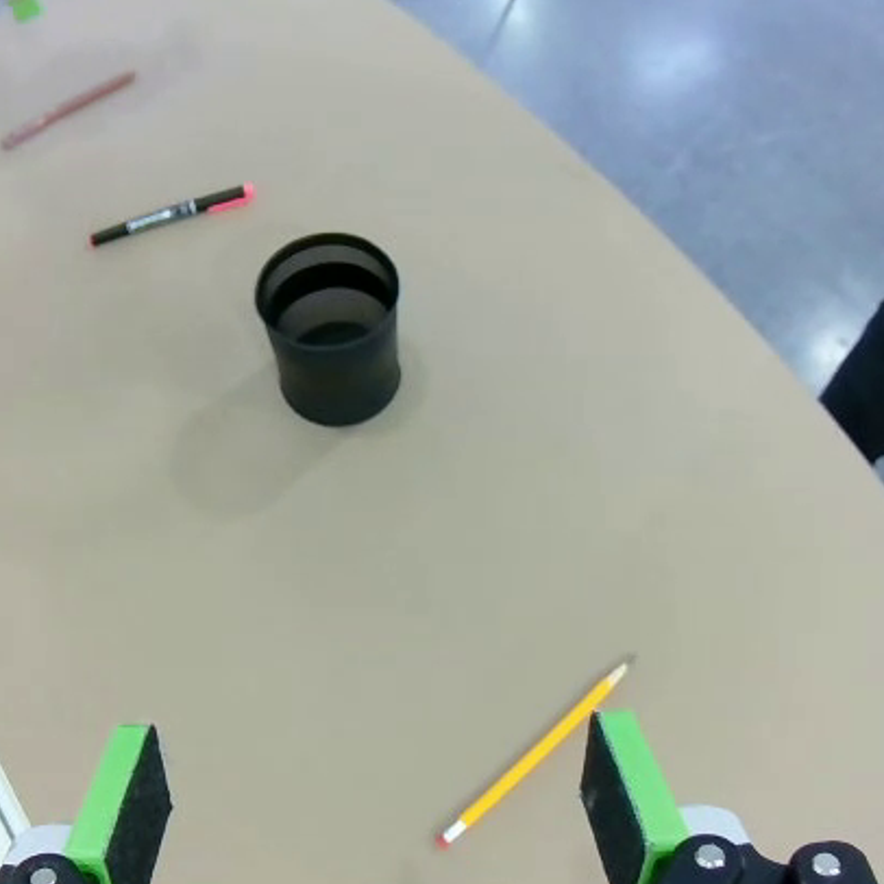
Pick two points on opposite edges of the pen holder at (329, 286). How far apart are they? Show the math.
Actual span ≈ 12.2 cm
Edge pixels: (325, 233), (329, 425)
Span in pixels = √((329 - 325)² + (425 - 233)²) = 192 px
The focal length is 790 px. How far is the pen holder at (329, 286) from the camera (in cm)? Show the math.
Distance from the camera = focal length · actual span / span in pixels = 790 · 12.2 / 192 = 50.2 cm
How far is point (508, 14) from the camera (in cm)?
204.0
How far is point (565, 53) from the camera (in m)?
1.959
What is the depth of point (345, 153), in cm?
60.2
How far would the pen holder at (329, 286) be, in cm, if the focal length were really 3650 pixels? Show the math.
Distance from the camera = focal length · actual span / span in pixels = 3650 · 12.2 / 192 = 231.9 cm
